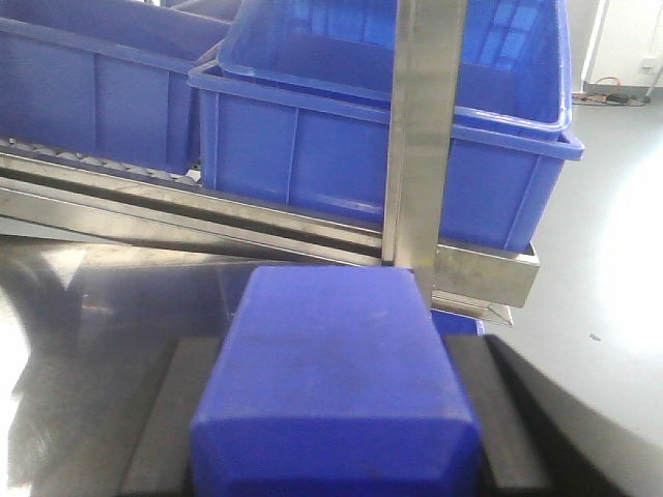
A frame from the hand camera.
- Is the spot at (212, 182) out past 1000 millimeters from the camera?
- nope
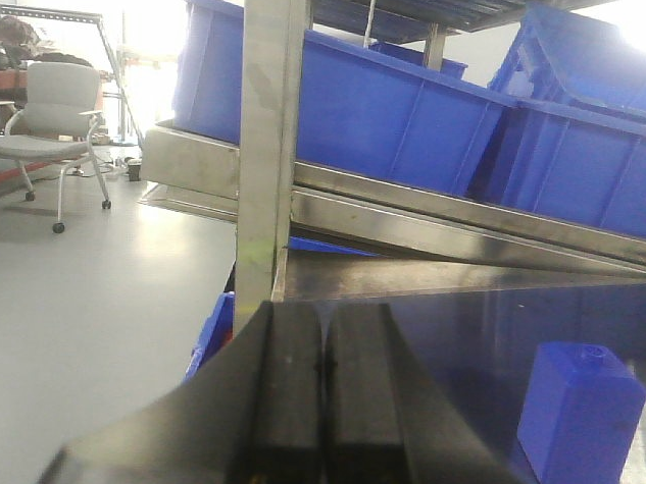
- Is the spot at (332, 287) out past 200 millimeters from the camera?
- yep
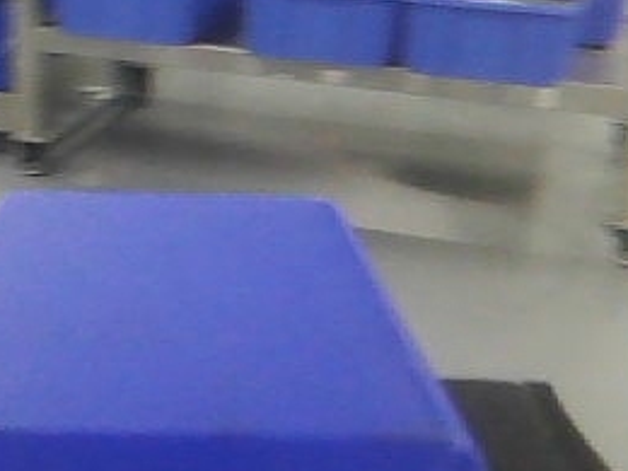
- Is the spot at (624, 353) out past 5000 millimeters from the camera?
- nope
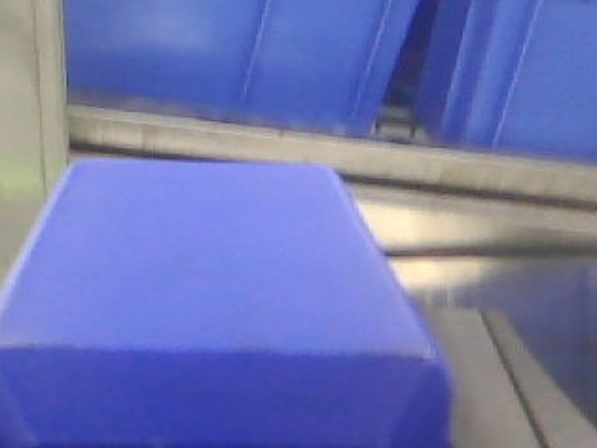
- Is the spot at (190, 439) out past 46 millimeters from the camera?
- yep
